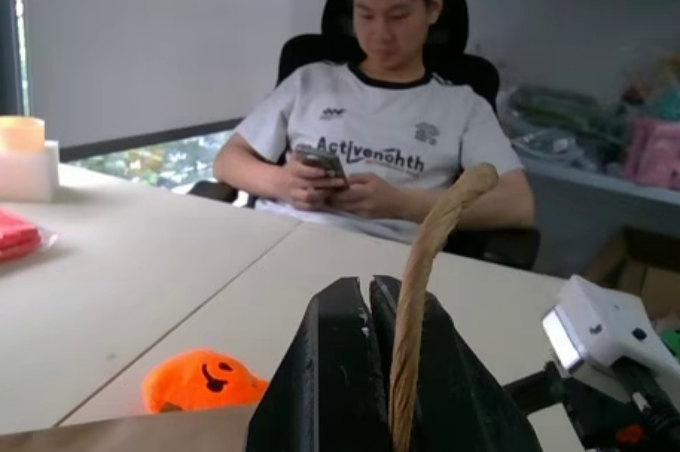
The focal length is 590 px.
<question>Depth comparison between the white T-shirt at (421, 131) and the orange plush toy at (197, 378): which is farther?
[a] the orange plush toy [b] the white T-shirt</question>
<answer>[b] the white T-shirt</answer>
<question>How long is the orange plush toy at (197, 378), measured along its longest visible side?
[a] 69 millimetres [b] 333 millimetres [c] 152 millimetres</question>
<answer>[a] 69 millimetres</answer>
